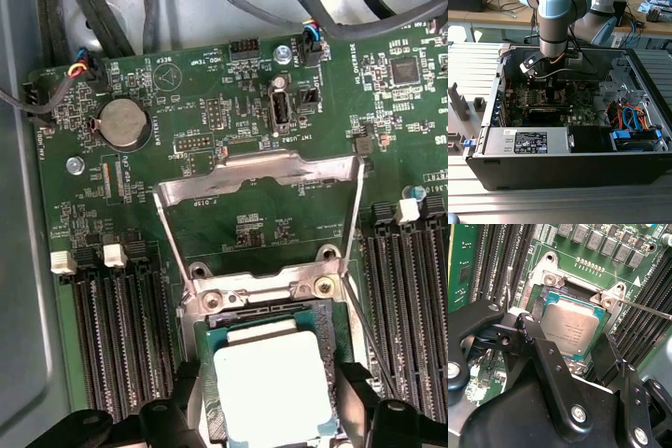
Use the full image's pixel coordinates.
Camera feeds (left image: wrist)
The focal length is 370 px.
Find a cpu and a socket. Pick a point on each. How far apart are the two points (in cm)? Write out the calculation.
Cpu: at (272, 383), depth ≈ 14.8 cm
Socket: at (193, 309), depth ≈ 15.4 cm
Difference across the image ≈ 4.3 cm
Depth difference = 15.4 − 14.8 = 0.6 cm
Straight-line distance = √(difference across the image² + depth difference²) = √(4.3² + 0.6²) = 4.3 cm
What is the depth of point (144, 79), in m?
0.159
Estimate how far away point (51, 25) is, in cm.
17.3
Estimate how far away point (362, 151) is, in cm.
15.6
